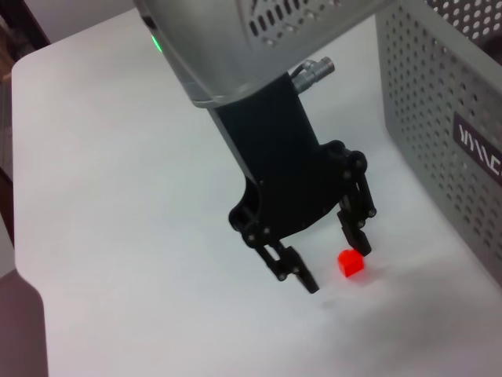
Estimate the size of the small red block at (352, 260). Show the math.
True size ≈ 1.8 cm
Endpoints: (339, 267), (362, 256)
Apparent size = √((362 − 339)² + (267 − 256)²) = 25 px
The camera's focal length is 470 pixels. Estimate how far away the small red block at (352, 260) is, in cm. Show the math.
Depth = focal length × true size ÷ apparent size = 470 × 1.8 ÷ 25 = 33.8 cm
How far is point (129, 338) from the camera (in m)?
0.360
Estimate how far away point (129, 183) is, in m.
0.472
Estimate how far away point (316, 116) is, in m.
0.464
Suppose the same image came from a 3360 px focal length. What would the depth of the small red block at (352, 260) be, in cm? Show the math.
Depth = focal length × true size ÷ apparent size = 3360 × 1.8 ÷ 25 = 241.9 cm
